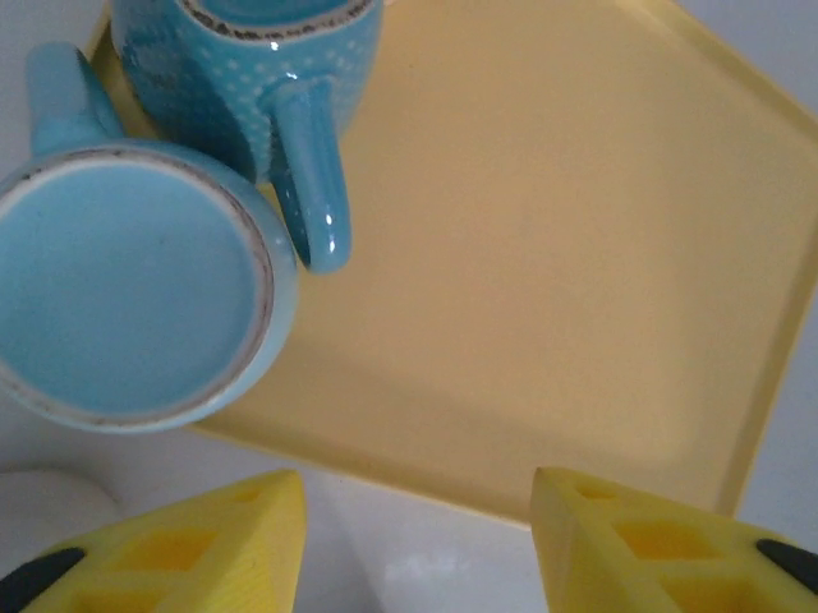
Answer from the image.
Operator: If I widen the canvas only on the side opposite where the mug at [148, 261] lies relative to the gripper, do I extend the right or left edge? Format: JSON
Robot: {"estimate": "right"}
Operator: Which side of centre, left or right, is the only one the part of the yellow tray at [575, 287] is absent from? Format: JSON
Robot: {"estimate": "left"}
